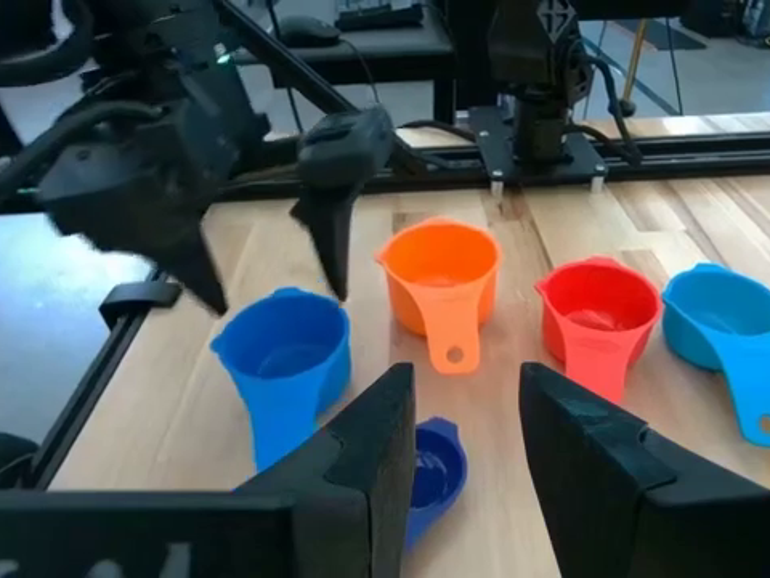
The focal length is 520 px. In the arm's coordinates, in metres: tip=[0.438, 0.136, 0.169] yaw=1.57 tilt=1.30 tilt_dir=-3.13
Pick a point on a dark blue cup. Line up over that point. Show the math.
Dark blue cup: pixel (432, 471)
Going straight down, the gripper lands: below the picture
Gap right in the picture ~ -0.018 m
Gap up in the picture ~ 0.095 m
Picture right, in the arm's axes = (cos(yaw), sin(yaw)) = (cos(1.57), sin(1.57)) = (0.001, 1.000)
Picture up, in the arm's axes = (-sin(yaw), cos(yaw)) = (-1.000, 0.001)
Move = gap right * picture right + gap up * picture up = -0.018 * (0.001, 1.000) + 0.095 * (-1.000, 0.001) = (-0.095, -0.018) m
Target = tip + move = (0.438, 0.136) + (-0.095, -0.018) = (0.343, 0.118) m
Distance to move = sqrt((-0.095)**2 + (-0.018)**2) = 0.097 m
Lined up already (within 0.02 m)? 0.097 >= 0.02, so no
